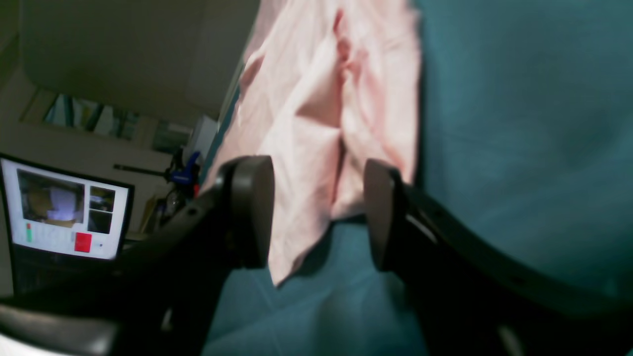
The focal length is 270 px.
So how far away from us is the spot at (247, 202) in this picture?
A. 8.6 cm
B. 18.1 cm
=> A. 8.6 cm
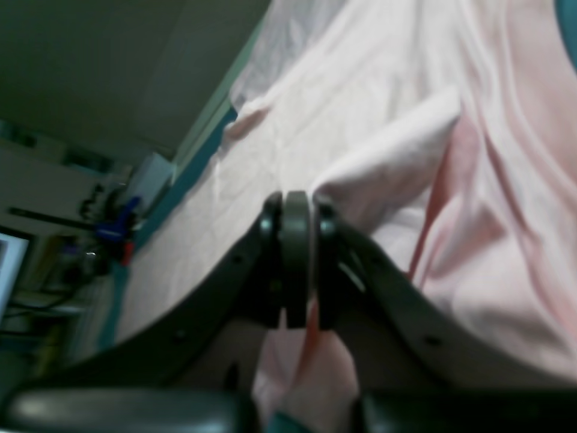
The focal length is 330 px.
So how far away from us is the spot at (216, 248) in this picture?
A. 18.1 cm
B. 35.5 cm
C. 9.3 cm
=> B. 35.5 cm
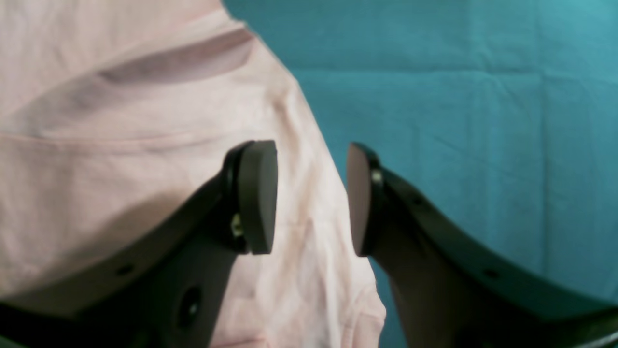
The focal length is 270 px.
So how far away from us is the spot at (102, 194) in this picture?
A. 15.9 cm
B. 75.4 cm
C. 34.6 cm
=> A. 15.9 cm
